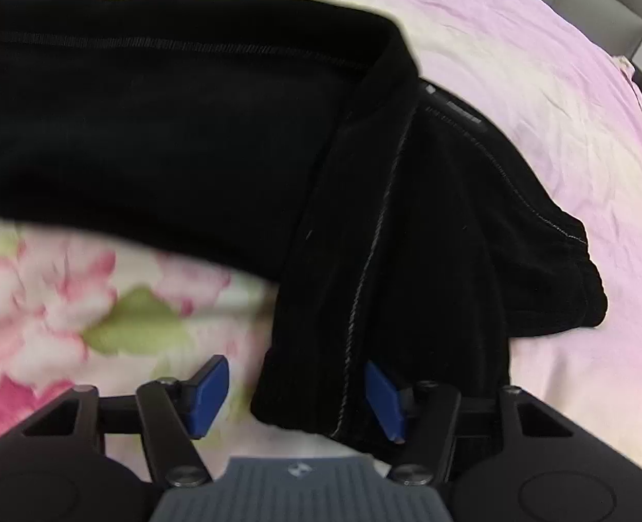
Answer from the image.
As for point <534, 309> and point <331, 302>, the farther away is point <534, 309>.
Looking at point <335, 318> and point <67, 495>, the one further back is point <335, 318>.
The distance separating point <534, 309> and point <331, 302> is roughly 0.171 m.
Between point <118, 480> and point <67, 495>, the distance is 0.010 m.
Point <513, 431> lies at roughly 0.064 m from the camera.
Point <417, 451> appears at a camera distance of 0.062 m.
